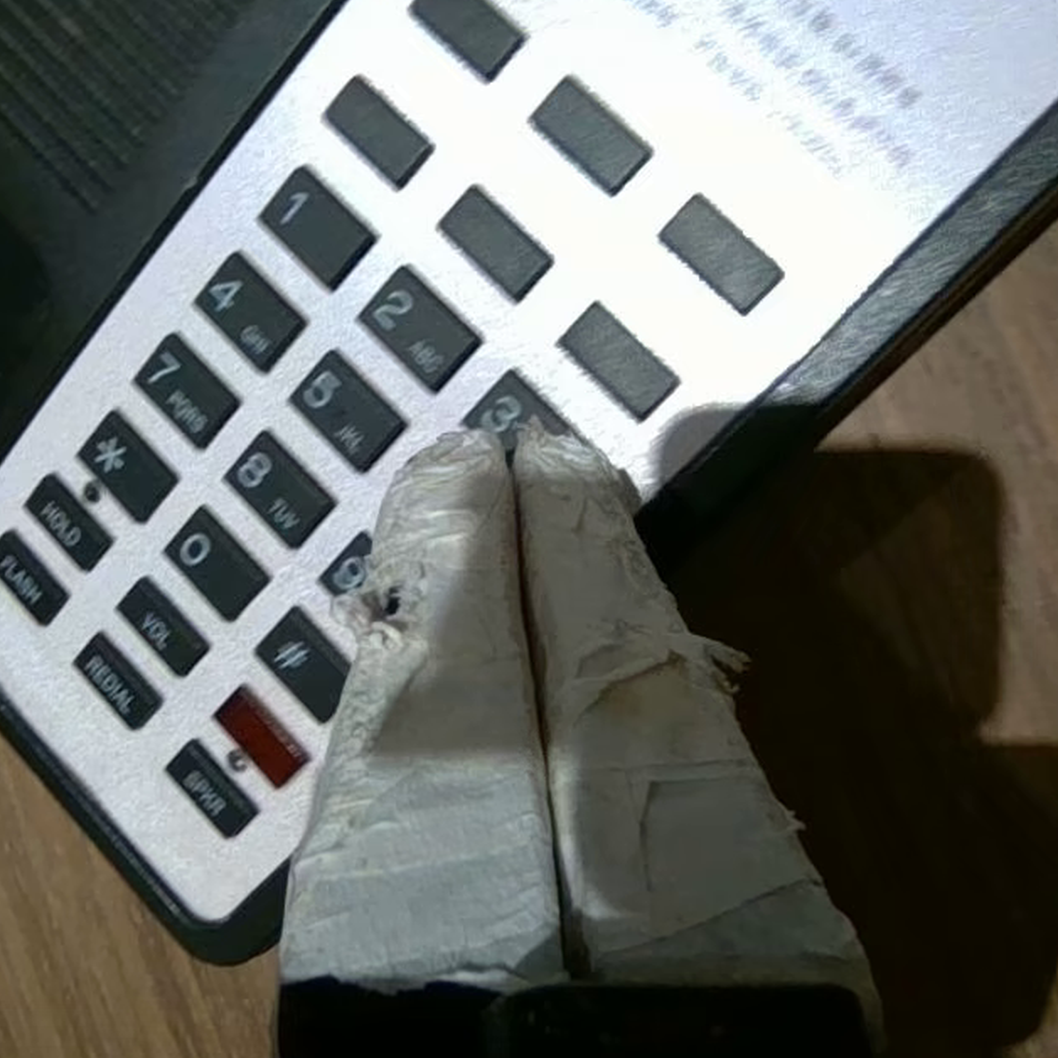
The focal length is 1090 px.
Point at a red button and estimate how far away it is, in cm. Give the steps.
Location: (270, 748)
Opposite edges: (227, 702), (295, 774)
Span in pixels = √((295 − 227)² + (774 − 702)²) = 99 px
Real span ≈ 1.5 cm
Depth = focal length × real span ÷ span in pixels = 1090 × 1.5 ÷ 99 = 16.5 cm
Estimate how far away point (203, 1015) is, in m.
0.203
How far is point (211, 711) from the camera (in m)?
0.166
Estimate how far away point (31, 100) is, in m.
0.163
